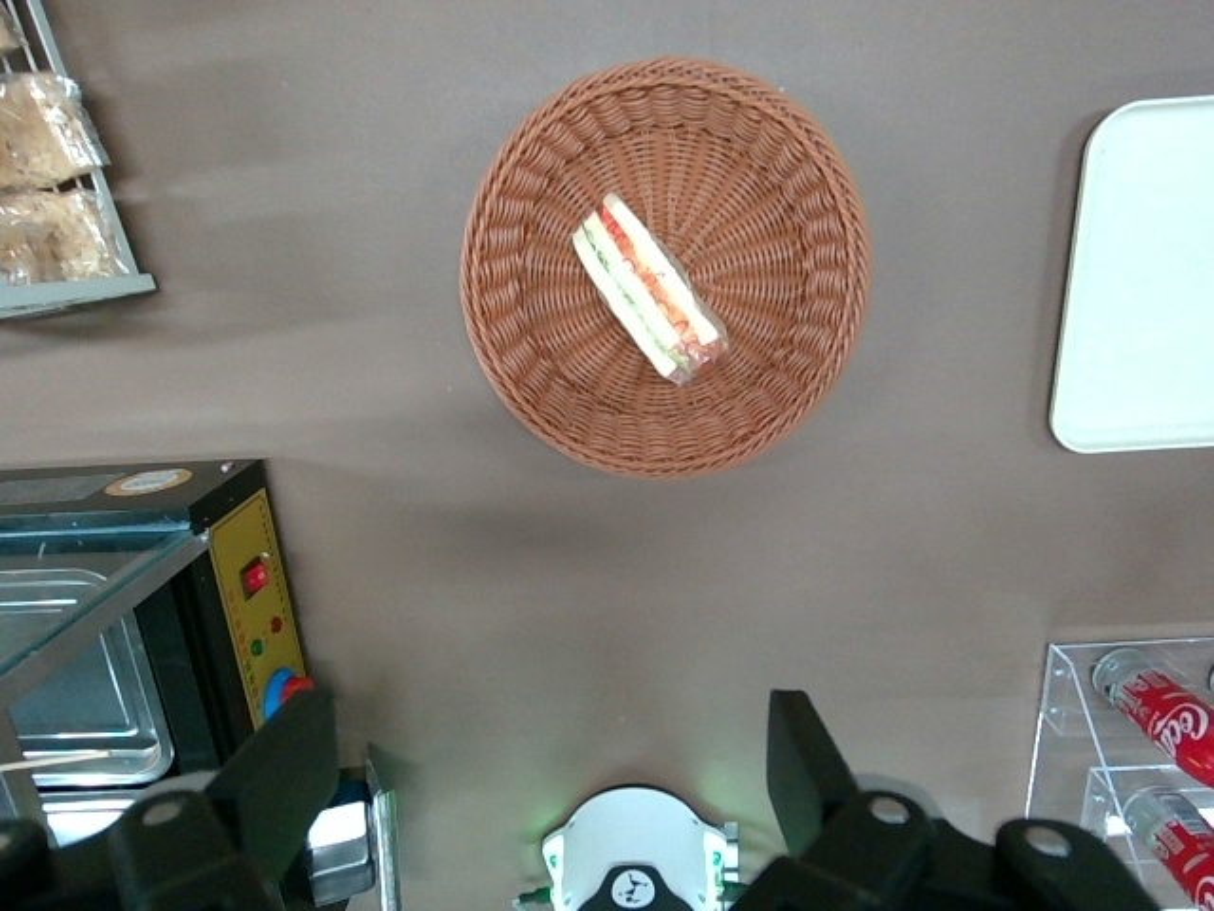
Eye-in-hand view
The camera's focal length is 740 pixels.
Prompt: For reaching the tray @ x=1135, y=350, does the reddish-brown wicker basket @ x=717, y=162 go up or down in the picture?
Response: Down

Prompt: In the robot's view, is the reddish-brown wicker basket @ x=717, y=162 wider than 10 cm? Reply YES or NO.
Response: YES

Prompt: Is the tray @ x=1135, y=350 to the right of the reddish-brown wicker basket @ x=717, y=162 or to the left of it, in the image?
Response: Right

